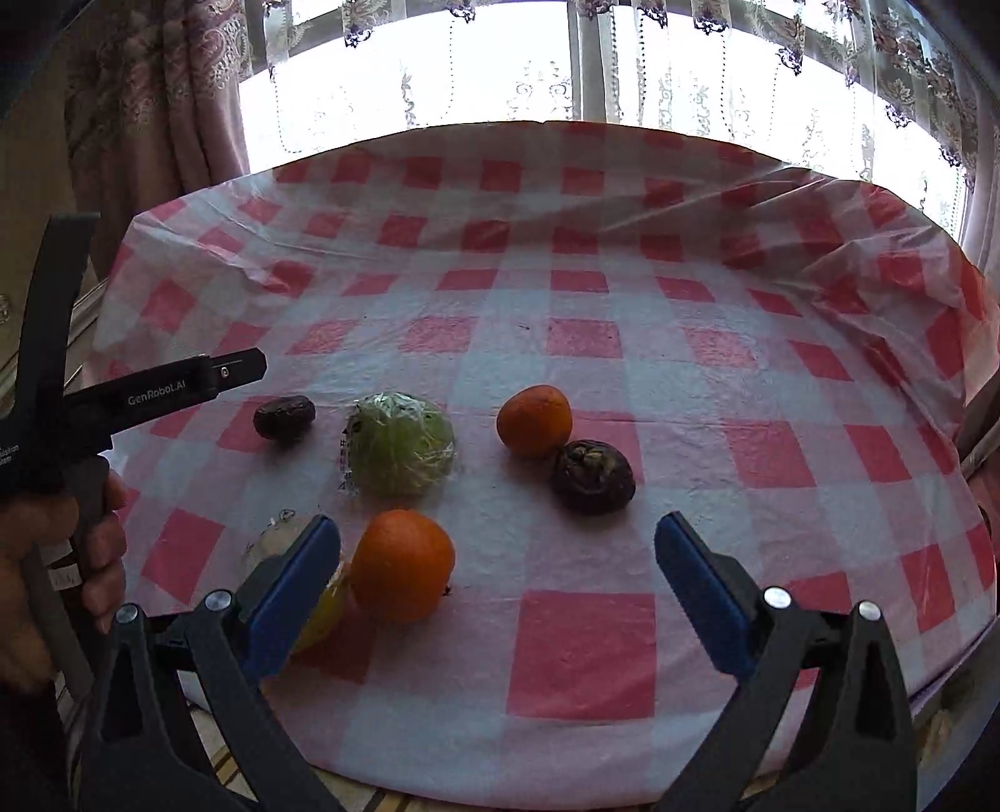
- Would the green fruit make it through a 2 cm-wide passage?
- no
